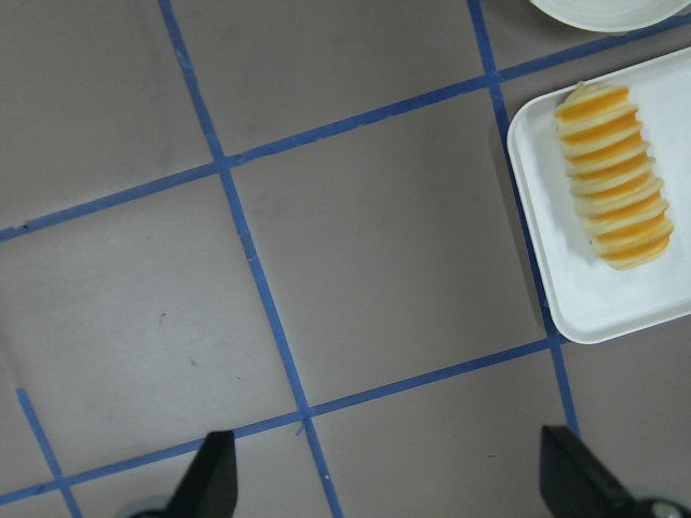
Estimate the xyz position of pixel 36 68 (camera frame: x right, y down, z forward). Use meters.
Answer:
(-0.260, -0.154, 0.409)

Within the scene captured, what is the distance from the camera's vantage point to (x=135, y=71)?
0.410 metres

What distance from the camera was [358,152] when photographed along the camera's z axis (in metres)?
0.425

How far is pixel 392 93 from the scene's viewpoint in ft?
1.366

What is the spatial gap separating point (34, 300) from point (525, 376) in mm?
451

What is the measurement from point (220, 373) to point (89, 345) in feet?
0.398

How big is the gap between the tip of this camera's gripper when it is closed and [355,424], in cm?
32.6

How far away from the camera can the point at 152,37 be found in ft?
1.331

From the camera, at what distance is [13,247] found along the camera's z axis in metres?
0.435

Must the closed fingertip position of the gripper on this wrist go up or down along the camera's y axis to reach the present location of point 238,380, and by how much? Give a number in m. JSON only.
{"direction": "down", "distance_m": 0.055}

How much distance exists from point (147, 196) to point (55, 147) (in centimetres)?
8.6

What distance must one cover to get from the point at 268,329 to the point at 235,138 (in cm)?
17.0

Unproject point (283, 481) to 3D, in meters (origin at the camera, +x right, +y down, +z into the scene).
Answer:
(-0.066, 0.218, 0.480)

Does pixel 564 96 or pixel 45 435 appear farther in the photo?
pixel 45 435

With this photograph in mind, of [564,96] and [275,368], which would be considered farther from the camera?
[275,368]

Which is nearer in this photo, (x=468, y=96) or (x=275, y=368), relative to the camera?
(x=468, y=96)

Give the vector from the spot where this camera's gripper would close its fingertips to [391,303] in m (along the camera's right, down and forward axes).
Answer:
(0.025, -0.017, 0.290)

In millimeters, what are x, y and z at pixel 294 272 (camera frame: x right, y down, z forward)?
(-51, 15, 443)

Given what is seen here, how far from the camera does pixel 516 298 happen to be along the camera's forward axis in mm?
450

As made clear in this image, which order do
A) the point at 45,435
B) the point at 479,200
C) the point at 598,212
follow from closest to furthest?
1. the point at 598,212
2. the point at 479,200
3. the point at 45,435

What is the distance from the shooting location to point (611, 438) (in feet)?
1.563

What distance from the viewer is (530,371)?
18.23 inches

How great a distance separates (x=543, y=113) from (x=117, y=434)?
0.481 m

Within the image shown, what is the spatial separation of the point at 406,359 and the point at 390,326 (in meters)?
0.036

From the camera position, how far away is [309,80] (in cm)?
41.4

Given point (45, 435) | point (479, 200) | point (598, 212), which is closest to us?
point (598, 212)

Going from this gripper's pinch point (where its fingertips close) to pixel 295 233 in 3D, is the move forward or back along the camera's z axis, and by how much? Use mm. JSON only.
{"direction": "forward", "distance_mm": 277}
